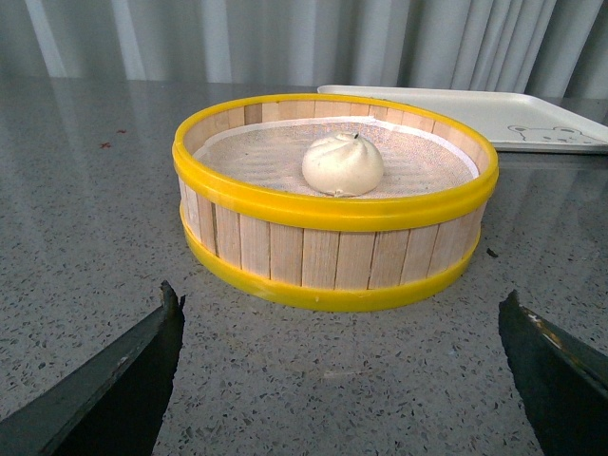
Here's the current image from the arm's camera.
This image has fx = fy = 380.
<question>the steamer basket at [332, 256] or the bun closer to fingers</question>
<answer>the steamer basket</answer>
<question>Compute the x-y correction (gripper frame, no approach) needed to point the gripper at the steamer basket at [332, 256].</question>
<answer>right 0.6 cm, down 3.5 cm</answer>
